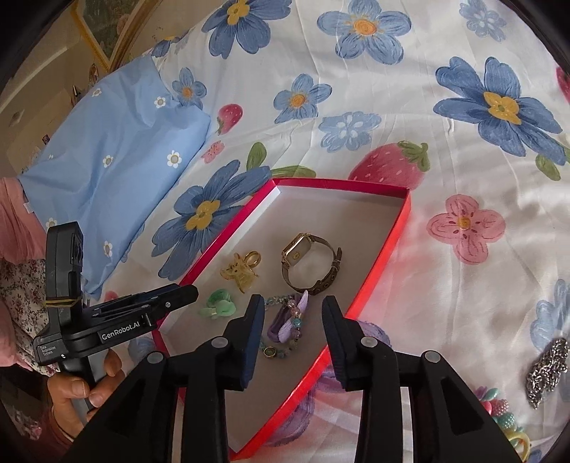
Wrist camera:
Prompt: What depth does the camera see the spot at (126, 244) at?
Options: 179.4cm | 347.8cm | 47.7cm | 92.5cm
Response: 47.7cm

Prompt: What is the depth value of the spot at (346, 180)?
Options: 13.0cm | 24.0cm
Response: 24.0cm

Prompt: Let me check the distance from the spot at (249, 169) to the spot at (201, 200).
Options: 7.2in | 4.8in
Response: 4.8in

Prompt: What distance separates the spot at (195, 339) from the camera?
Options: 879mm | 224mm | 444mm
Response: 224mm

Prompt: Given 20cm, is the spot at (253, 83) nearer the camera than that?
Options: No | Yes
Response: No

